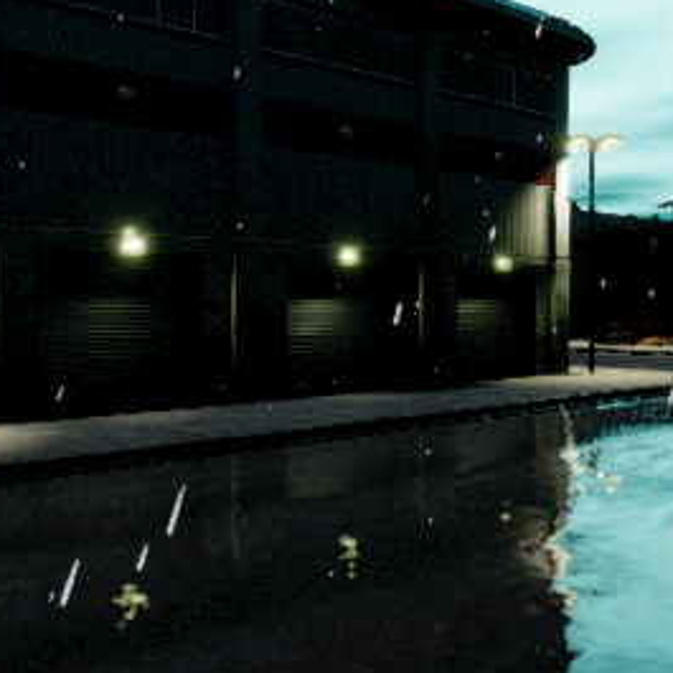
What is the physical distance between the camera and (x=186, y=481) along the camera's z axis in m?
14.7

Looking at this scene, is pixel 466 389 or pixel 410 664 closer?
pixel 410 664

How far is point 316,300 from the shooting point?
2685 cm

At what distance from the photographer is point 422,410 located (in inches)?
902

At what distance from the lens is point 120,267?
73.0ft

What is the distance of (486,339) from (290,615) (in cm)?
2517

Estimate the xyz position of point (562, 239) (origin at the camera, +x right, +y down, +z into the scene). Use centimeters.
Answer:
(945, -412, 3477)

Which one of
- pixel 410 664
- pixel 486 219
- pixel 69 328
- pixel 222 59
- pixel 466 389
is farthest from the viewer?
pixel 486 219

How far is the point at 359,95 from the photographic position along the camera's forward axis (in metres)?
27.4

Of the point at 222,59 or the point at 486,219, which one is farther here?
the point at 486,219

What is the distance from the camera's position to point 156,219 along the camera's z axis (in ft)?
73.9

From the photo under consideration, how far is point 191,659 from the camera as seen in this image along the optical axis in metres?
7.30

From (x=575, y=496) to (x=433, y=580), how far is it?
5.12 metres

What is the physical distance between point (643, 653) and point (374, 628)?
96.4 inches

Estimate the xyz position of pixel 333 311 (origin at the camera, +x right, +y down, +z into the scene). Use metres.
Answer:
(-0.14, -0.89, 27.37)

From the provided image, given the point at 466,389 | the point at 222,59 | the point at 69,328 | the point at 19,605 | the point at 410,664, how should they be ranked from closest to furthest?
1. the point at 410,664
2. the point at 19,605
3. the point at 69,328
4. the point at 222,59
5. the point at 466,389

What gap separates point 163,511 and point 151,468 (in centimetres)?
346

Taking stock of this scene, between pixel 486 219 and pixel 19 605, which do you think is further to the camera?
pixel 486 219

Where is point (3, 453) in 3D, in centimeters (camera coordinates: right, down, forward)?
(-665, 231, 1589)

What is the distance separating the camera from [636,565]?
10.2m

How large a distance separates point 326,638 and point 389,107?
917 inches

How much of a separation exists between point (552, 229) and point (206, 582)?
28291 millimetres

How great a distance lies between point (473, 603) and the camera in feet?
28.9
